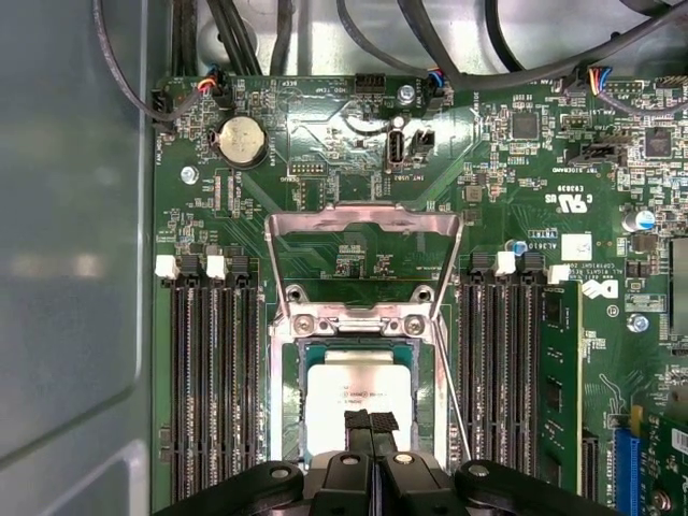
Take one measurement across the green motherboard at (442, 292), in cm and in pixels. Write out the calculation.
Physical size ≈ 22.5 cm
Edges: (156, 290), (675, 295)
Size in the image = √((675 - 156)² + (295 - 290)²) = 519 px
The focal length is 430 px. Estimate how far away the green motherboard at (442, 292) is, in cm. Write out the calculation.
Depth = focal length × physical size / size in the image = 430 × 22.5 / 519 = 18.6 cm
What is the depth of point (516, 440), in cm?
18.1
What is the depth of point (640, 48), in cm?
19.6
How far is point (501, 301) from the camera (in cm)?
18.0
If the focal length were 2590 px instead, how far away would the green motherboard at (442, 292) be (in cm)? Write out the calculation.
Depth = focal length × physical size / size in the image = 2590 × 22.5 / 519 = 112.3 cm
